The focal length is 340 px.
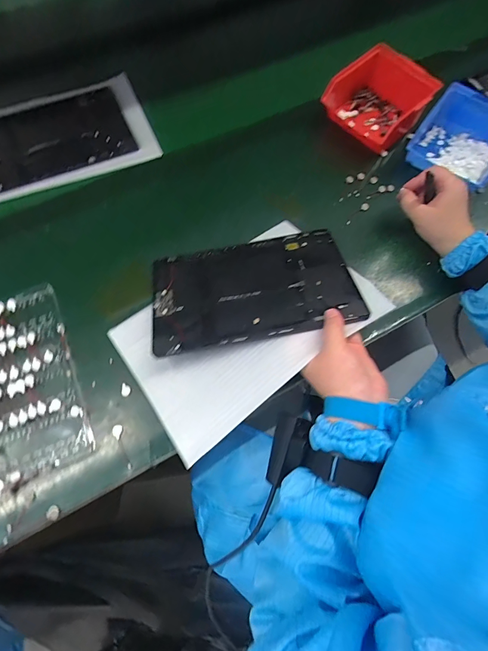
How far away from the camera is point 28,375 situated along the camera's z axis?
15.01 inches

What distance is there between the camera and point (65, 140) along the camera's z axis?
542 mm

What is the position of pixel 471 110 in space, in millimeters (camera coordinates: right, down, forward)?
(325, -307, 481)

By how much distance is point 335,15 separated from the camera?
554 millimetres

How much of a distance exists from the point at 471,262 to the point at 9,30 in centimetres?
127.9

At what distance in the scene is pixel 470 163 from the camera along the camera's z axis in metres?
0.49

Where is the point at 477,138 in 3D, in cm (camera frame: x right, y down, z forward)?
(35.0, -27.9, 50.5)

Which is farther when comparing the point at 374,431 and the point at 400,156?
the point at 400,156

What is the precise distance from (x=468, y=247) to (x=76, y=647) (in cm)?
85.5

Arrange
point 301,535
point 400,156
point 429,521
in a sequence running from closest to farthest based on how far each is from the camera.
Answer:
point 429,521 < point 301,535 < point 400,156

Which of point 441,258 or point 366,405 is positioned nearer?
point 366,405

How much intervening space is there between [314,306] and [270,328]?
5.7 centimetres

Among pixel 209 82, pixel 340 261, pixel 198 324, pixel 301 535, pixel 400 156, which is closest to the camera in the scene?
pixel 301 535

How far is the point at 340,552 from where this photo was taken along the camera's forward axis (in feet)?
0.86

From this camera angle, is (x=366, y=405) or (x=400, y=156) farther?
(x=400, y=156)

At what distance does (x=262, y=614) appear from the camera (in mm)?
269

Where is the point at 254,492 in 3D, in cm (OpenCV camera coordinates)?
(1.4, 22.8, 46.2)

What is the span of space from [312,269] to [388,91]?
0.35 metres

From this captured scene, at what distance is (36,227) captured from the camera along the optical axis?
1.481 feet

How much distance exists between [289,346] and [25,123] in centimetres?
56.5

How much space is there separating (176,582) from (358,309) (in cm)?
65.8

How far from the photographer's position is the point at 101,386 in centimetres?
38.9

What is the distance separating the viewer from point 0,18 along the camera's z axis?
89.8 cm
